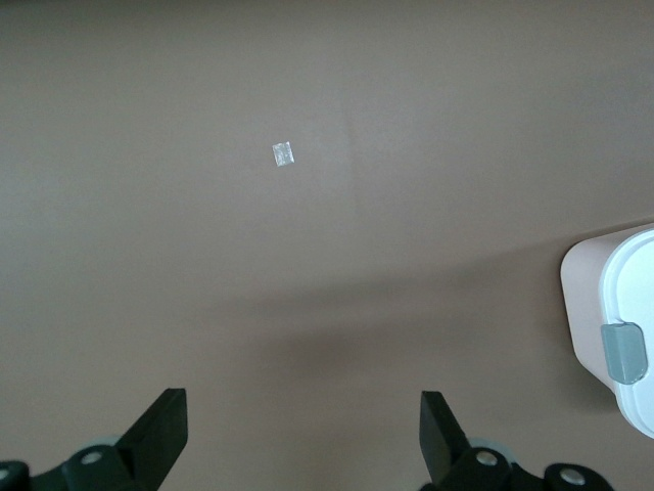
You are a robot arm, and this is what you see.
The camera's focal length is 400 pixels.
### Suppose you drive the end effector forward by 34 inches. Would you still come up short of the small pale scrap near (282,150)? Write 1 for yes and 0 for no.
0

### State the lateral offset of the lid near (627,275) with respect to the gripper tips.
Just about 12.4 inches right.

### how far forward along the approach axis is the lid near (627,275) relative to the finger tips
Something like 9.5 inches.

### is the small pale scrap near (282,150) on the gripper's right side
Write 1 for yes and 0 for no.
0

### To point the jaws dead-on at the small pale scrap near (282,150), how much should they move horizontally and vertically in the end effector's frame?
Shift 2.2 inches left and 6.4 inches up.

